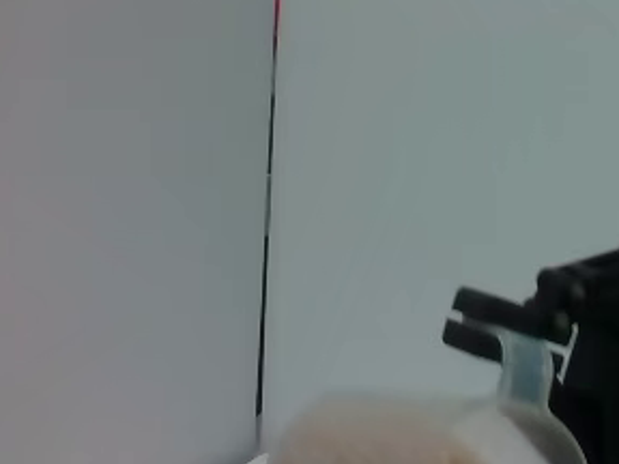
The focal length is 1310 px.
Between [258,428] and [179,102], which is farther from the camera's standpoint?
[258,428]

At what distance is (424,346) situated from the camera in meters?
0.913

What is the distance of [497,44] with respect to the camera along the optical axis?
86.3cm

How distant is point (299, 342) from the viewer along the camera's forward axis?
948 millimetres

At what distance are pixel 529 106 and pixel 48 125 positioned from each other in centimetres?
32.7

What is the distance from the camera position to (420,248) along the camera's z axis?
90.4 cm

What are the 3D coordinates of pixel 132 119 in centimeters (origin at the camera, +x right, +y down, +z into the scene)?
(-10.3, -6.6, 76.8)

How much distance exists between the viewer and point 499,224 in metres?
0.880

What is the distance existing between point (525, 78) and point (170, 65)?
0.771ft

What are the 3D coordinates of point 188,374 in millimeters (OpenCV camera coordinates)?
(-77, 92, 861)

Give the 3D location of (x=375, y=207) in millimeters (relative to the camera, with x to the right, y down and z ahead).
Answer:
(46, -17, 913)

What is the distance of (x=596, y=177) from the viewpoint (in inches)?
33.47

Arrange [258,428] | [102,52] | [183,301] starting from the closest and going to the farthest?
[102,52], [183,301], [258,428]

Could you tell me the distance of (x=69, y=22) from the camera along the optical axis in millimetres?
703

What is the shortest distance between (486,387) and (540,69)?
22.2 centimetres

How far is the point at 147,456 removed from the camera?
0.825 m

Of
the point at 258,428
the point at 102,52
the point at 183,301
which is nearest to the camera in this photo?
the point at 102,52

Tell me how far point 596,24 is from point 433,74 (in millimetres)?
116

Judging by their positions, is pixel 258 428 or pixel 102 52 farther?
pixel 258 428

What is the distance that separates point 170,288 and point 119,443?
9.9cm

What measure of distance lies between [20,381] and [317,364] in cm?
28.9

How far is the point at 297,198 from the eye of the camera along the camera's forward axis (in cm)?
93.3

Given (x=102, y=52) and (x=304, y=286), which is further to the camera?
(x=304, y=286)
